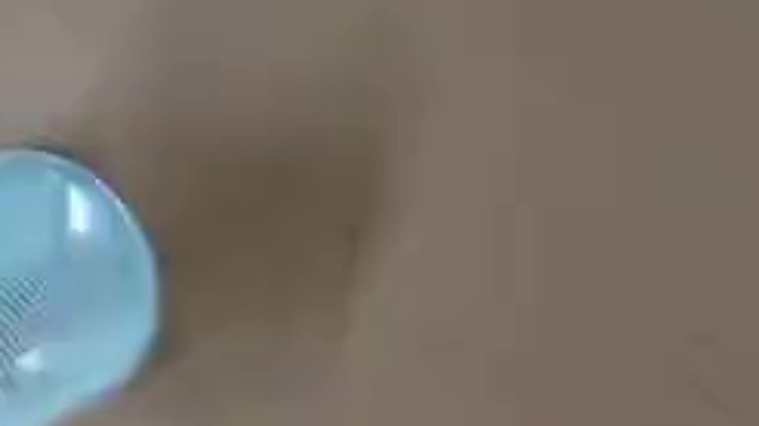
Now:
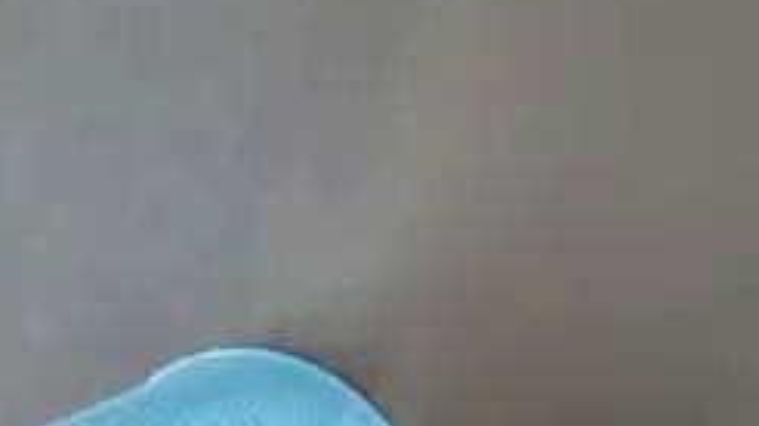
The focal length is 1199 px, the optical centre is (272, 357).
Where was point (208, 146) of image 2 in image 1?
out of view
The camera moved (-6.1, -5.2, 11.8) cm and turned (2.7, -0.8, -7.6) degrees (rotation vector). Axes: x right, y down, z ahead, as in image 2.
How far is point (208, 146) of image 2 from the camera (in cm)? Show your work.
In image 1: out of view, so can't triangulate
Depth by eye ≈ 25.4 cm
